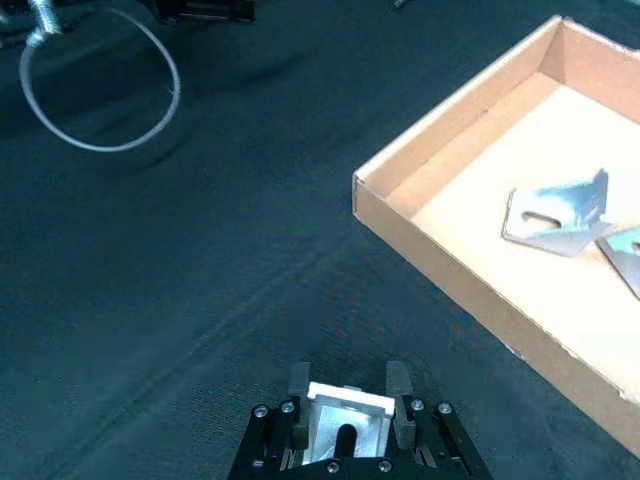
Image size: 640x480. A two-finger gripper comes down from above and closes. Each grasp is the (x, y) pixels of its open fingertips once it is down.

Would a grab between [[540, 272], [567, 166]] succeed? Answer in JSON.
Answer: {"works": true}

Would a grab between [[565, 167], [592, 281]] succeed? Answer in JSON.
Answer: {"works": true}

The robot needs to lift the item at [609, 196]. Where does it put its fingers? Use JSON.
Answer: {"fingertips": [[547, 271], [582, 175]]}

